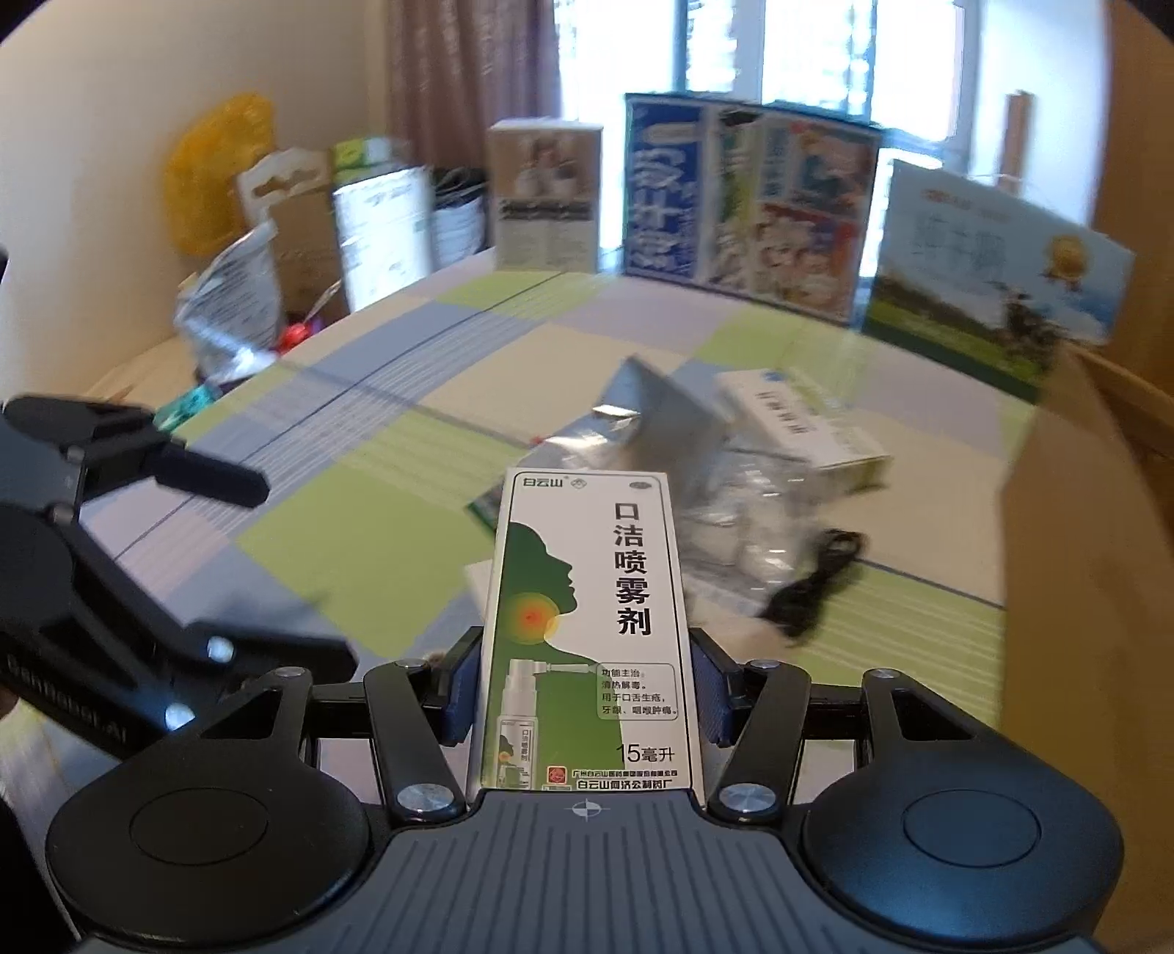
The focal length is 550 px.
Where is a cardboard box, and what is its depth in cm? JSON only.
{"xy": [588, 704], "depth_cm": 11.6}
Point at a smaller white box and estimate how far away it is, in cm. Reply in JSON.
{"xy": [789, 409], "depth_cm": 34.6}
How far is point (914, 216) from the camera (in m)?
0.406
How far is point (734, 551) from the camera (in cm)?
27.4
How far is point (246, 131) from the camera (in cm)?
103.0
